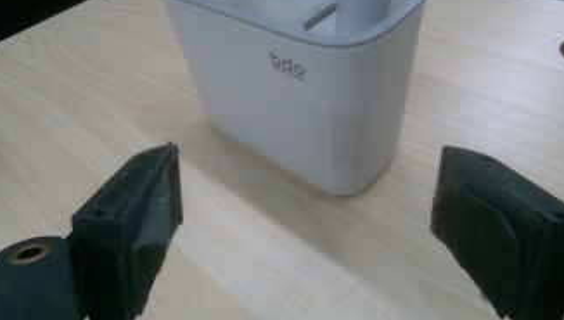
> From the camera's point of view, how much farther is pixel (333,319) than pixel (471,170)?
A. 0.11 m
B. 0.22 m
A
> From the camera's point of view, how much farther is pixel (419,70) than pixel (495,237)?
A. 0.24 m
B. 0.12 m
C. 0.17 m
A
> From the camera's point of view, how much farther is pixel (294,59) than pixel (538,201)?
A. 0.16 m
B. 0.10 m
B
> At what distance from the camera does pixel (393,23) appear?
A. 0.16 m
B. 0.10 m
A
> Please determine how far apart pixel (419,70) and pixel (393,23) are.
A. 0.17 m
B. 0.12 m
A
